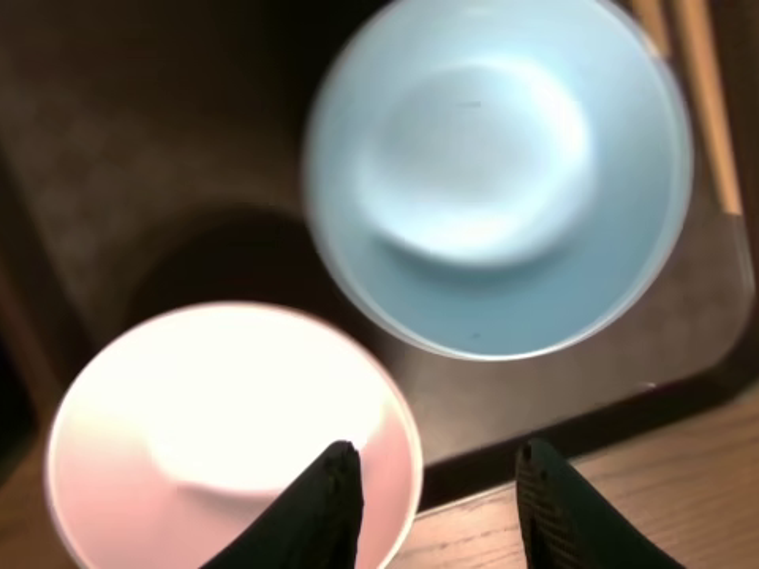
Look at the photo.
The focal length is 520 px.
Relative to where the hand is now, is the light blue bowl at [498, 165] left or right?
right
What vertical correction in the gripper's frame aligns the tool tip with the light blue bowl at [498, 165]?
25 mm up
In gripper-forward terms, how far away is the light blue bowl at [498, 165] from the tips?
134 mm
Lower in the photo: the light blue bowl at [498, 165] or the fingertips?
the fingertips
